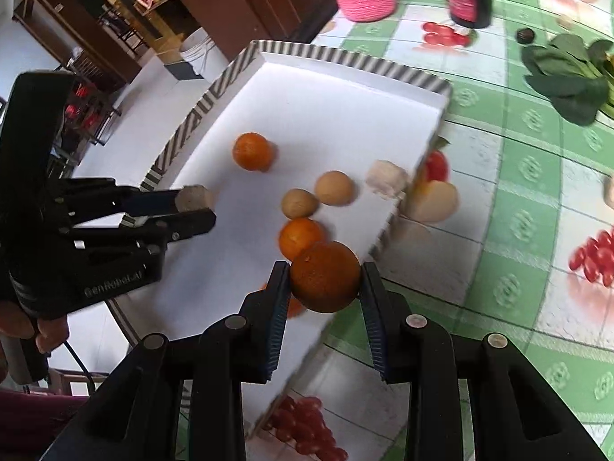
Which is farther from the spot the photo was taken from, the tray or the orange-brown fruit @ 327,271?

tray

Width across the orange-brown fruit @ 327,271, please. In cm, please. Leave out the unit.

2.8

